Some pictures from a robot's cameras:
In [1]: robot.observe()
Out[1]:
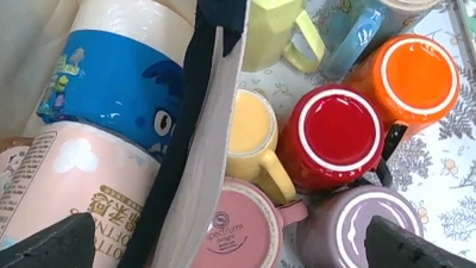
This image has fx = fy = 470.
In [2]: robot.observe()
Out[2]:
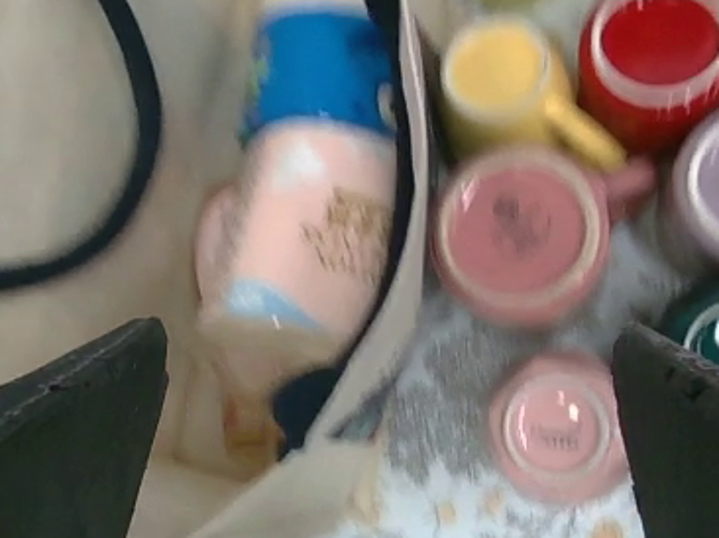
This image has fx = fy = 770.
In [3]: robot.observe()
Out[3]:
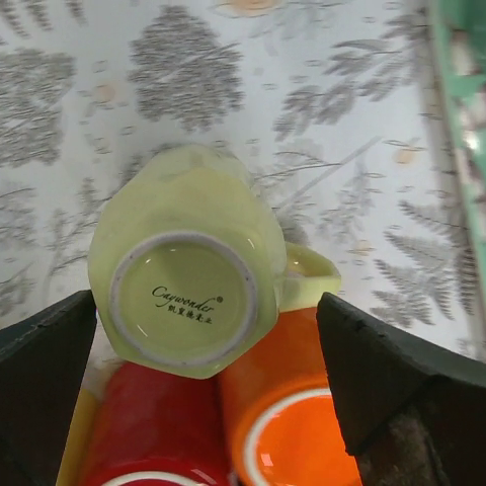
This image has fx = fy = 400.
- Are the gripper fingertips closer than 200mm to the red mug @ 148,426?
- yes
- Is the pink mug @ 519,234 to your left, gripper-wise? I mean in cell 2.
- no
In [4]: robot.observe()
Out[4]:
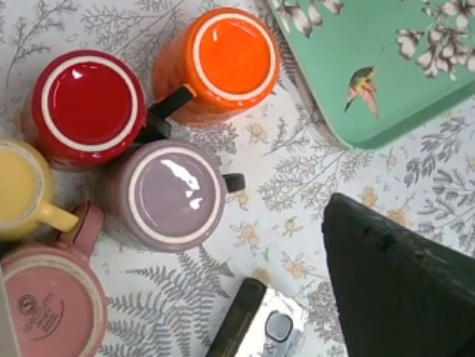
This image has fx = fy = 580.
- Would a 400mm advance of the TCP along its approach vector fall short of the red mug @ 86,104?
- no
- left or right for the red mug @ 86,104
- Left, judging by the image.
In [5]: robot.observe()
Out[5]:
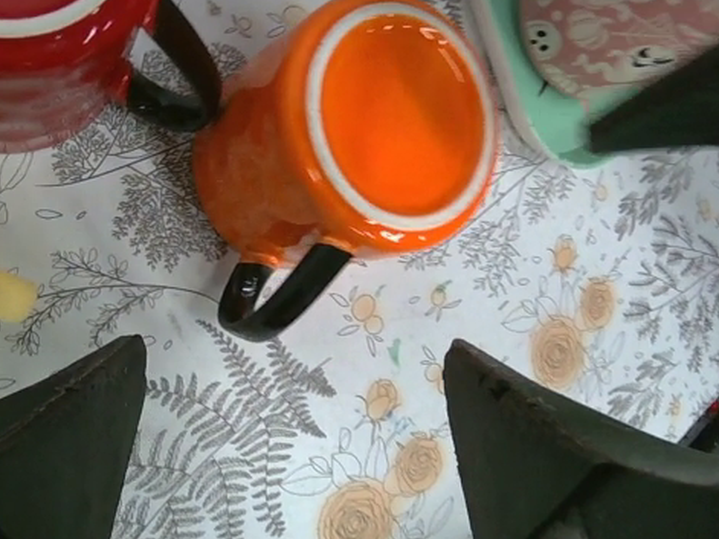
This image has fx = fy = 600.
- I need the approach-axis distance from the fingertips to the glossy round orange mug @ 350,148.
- Still 60mm.
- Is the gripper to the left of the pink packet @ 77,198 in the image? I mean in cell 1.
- no
